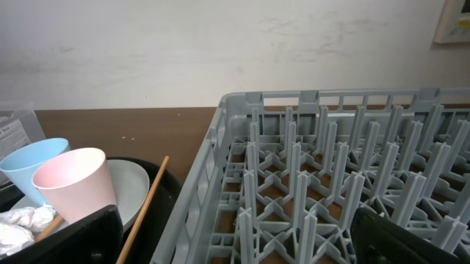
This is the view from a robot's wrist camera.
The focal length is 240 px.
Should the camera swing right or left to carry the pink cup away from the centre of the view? Right
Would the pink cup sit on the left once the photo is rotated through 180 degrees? No
